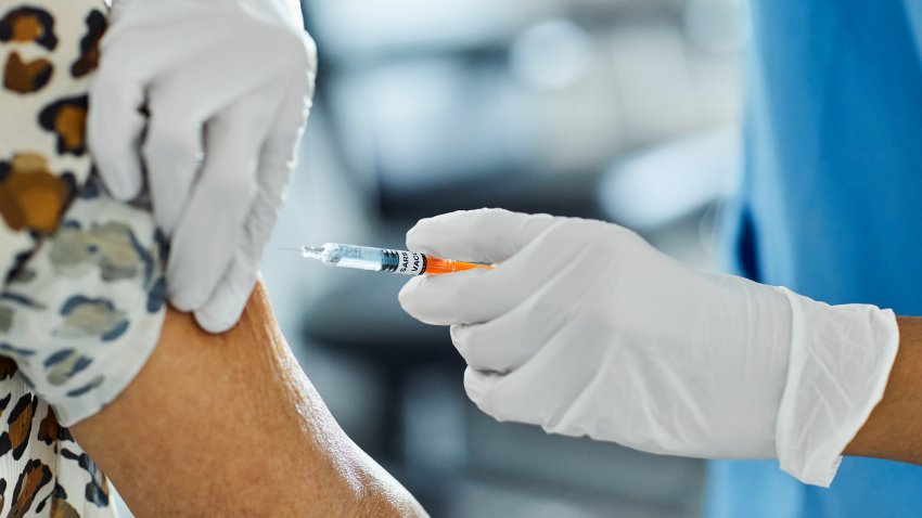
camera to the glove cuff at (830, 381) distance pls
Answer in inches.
18.7
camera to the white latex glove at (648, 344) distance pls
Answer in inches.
18.6
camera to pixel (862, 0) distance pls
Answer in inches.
24.0
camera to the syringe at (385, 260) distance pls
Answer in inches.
19.6
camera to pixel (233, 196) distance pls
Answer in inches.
16.9
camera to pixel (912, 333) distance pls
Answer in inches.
19.2
